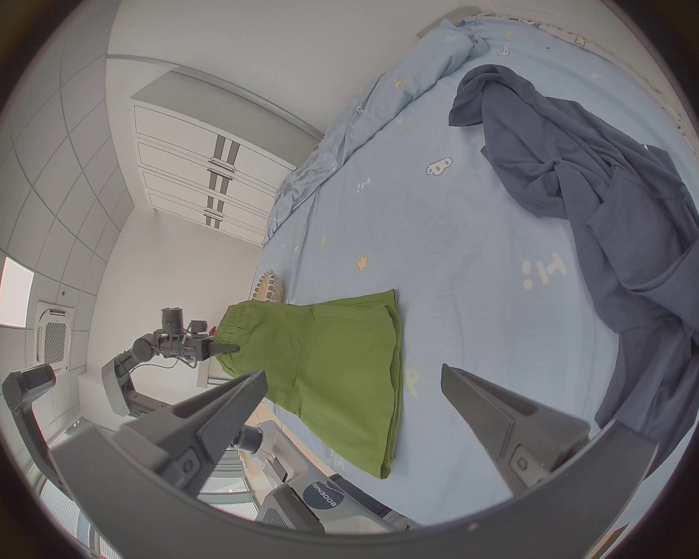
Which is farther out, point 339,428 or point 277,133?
point 277,133
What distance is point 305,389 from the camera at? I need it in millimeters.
371
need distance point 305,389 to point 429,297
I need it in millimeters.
320
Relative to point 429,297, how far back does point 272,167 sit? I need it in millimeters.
1046
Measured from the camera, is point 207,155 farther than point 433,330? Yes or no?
Yes.
